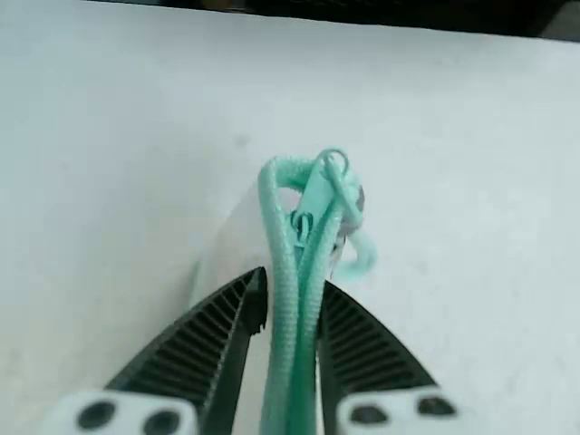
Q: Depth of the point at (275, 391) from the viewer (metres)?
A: 0.117 m
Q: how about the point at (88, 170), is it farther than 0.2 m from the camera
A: yes
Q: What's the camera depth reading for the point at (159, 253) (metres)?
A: 0.301 m
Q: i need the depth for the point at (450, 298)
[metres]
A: 0.280 m
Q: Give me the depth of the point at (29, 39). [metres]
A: 0.350 m
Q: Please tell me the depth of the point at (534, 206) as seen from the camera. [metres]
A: 0.287 m
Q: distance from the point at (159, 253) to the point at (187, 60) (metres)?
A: 0.157 m
